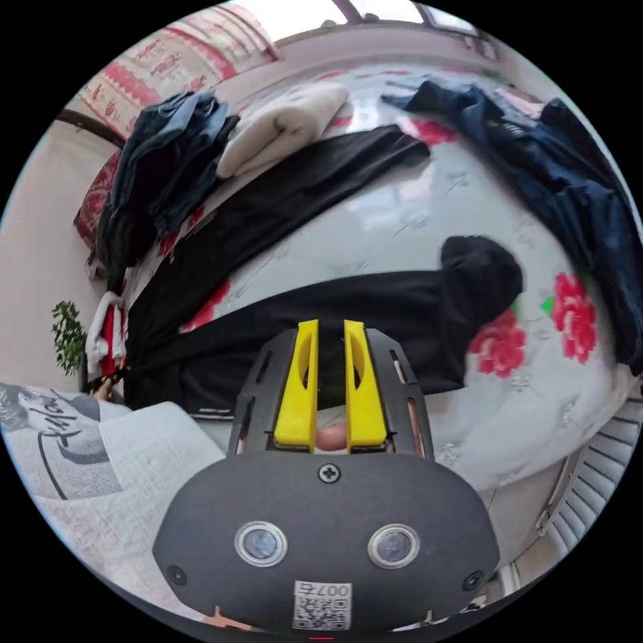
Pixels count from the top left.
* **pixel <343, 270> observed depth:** 0.239 m.
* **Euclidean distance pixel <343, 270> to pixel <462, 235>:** 0.171 m.
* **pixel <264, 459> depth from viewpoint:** 0.048 m.
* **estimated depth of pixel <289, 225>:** 0.276 m.
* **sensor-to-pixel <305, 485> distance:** 0.042 m.
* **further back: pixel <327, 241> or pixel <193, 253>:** Pixel <193, 253>.
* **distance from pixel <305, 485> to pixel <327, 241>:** 0.274 m.
